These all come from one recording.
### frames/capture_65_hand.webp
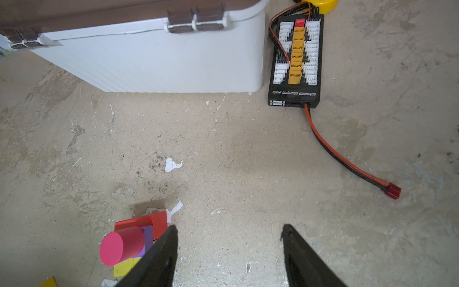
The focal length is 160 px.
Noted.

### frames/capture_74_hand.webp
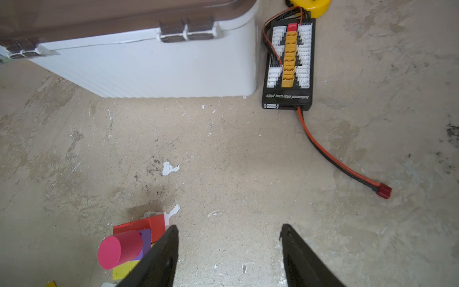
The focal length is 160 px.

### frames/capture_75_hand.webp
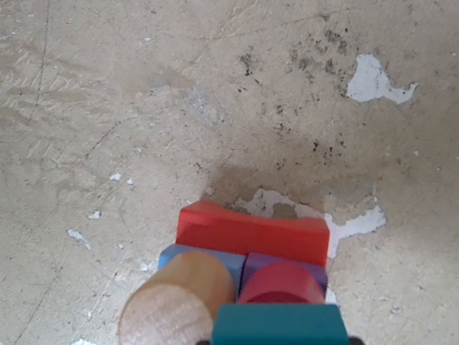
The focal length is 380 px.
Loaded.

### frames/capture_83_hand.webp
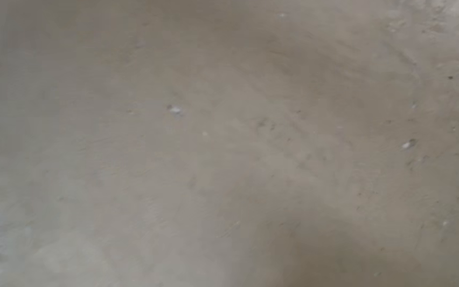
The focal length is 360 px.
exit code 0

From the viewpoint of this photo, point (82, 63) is 17.1 cm away.
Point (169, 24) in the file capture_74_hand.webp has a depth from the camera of 13.7 cm.
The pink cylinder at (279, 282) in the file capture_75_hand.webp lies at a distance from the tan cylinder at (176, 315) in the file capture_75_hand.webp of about 3.1 cm.
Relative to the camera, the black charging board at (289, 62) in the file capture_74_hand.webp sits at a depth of 23.1 cm.
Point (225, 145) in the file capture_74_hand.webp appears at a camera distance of 24.8 cm.
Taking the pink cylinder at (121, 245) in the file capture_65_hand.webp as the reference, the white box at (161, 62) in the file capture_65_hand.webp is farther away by 3.9 cm.
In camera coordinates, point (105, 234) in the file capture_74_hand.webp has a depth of 25.7 cm.
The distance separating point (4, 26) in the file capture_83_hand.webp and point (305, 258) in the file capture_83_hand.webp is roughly 15.2 cm.
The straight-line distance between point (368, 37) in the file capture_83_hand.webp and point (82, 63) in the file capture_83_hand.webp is 11.7 cm.
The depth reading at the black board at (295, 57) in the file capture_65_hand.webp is 22.9 cm.
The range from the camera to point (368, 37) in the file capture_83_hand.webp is 14.6 cm.
